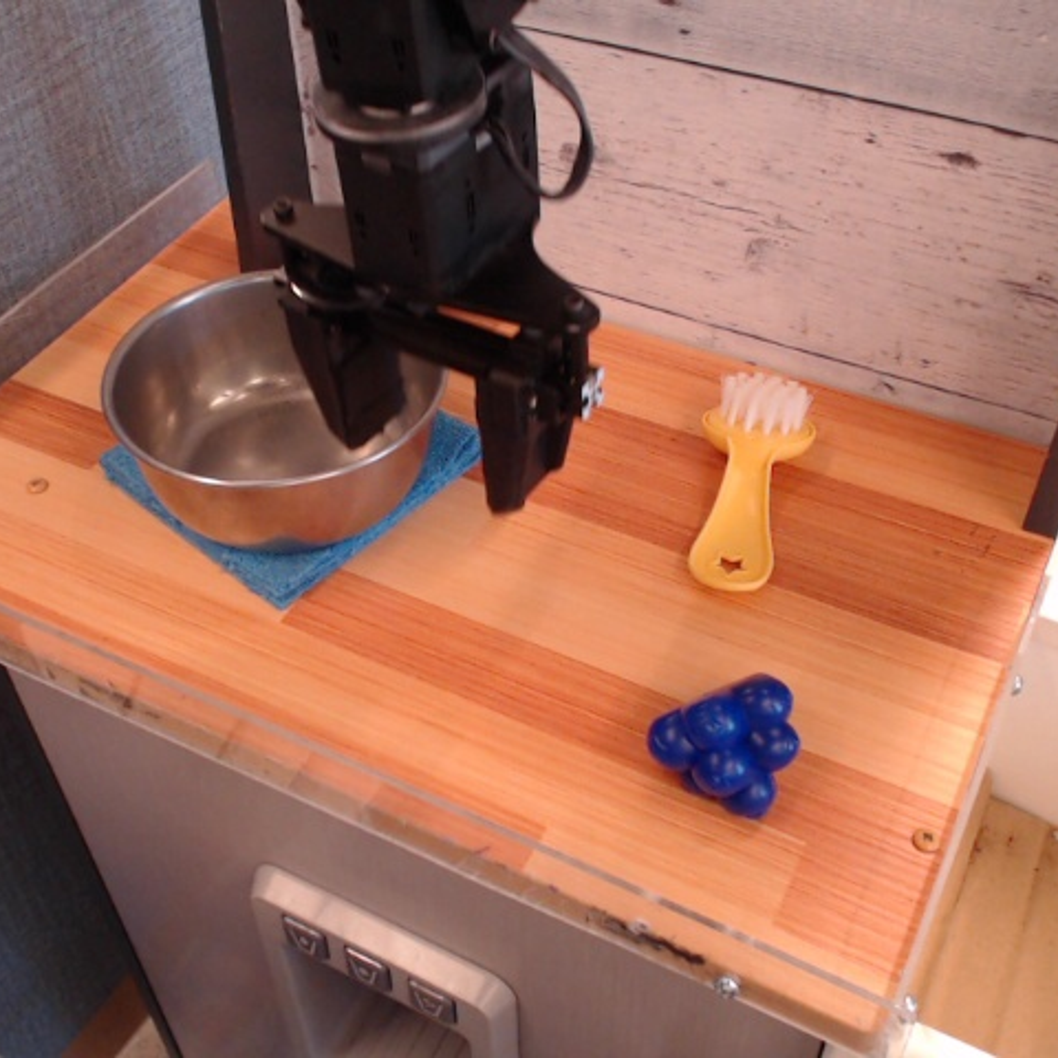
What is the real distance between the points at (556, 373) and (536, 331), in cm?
1.2
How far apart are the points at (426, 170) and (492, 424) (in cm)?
6.6
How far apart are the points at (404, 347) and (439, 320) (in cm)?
1.3
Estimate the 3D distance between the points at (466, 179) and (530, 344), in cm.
4.2
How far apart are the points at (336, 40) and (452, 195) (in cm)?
4.4
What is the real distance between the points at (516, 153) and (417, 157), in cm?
3.8
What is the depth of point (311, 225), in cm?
35.4
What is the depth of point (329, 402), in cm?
37.6
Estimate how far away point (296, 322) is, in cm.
36.1
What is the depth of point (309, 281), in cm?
36.0
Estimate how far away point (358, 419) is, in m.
0.386
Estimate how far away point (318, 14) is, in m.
0.290
